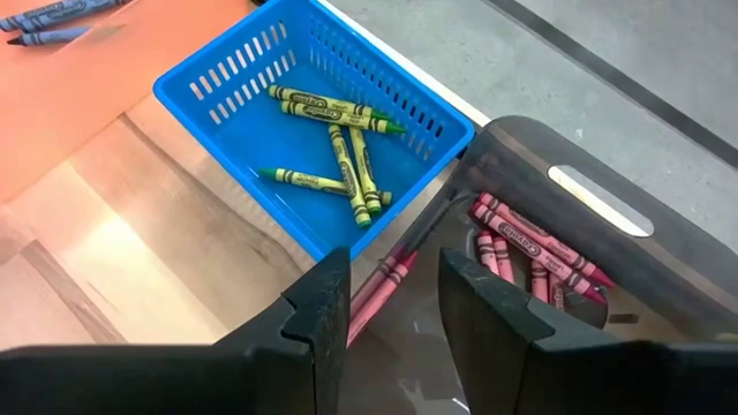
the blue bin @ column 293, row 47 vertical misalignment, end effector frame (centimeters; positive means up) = 6.7
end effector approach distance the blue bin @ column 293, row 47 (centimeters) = 19.2
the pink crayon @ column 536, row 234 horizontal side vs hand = right
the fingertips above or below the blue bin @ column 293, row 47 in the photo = below
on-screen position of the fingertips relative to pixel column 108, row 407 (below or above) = above
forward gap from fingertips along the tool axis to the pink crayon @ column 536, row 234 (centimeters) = 11.4
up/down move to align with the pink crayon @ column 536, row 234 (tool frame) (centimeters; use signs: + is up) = -4.3
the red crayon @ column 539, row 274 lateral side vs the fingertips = right
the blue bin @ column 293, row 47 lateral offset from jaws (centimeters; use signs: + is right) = -6.3
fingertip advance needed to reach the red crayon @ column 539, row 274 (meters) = 0.104
